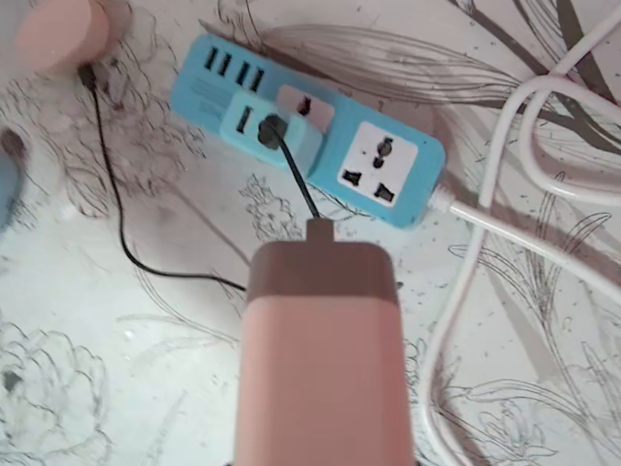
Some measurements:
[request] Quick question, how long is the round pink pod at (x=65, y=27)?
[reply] 2.5 in
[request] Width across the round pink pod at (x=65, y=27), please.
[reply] 1.8 in
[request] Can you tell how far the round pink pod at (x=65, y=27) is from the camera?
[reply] 12.9 in
